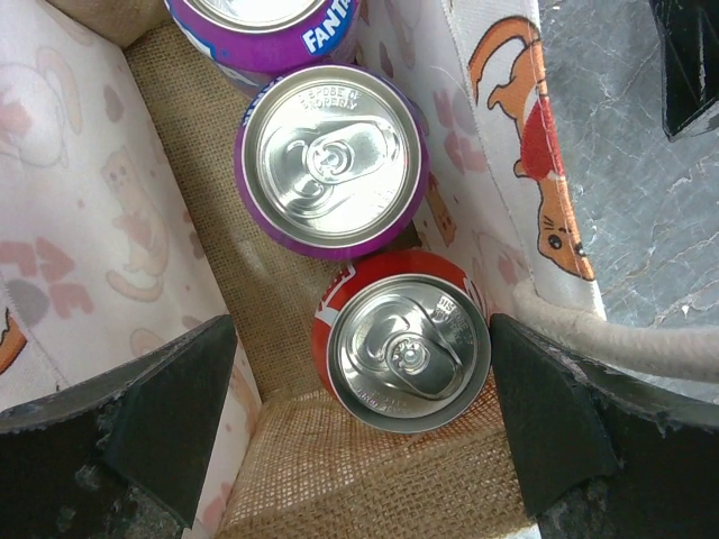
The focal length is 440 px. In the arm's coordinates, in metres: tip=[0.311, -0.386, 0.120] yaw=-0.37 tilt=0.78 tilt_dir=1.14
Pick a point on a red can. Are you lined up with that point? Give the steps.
Red can: at (402, 350)
Where the gripper would land if lowered straight down: (359, 325)
Gap right in the picture: about 0.013 m
Gap up in the picture: about -0.006 m
Picture right, in the arm's axes = (cos(yaw), sin(yaw)) = (cos(-0.37), sin(-0.37)) = (0.932, -0.362)
Picture up, in the arm's axes = (-sin(yaw), cos(yaw)) = (0.362, 0.932)
Move = gap right * picture right + gap up * picture up = 0.013 * (0.932, -0.362) + (-0.006) * (0.362, 0.932) = (0.010, -0.010) m
Goal = tip + move = (0.311, -0.386) + (0.010, -0.010) = (0.321, -0.396) m
Length of the move = sqrt(0.010^2 + (-0.010)^2) = 0.014 m
Lined up (within 0.02 m)? 0.014 < 0.02, so yes
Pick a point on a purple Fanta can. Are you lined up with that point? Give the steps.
Purple Fanta can: at (264, 28)
Where the gripper would land if lowered straight down: (359, 325)
Gap right in the picture: about -0.027 m
Gap up in the picture: about 0.091 m
Picture right, in the arm's axes = (cos(yaw), sin(yaw)) = (cos(-0.37), sin(-0.37)) = (0.932, -0.362)
Picture up, in the arm's axes = (-sin(yaw), cos(yaw)) = (0.362, 0.932)
Move = gap right * picture right + gap up * picture up = -0.027 * (0.932, -0.362) + 0.091 * (0.362, 0.932) = (0.008, 0.095) m
Goal = tip + move = (0.311, -0.386) + (0.008, 0.095) = (0.319, -0.291) m
Length of the move = sqrt(0.008^2 + 0.095^2) = 0.095 m
Lined up (within 0.02 m)? 0.095 >= 0.02, so no
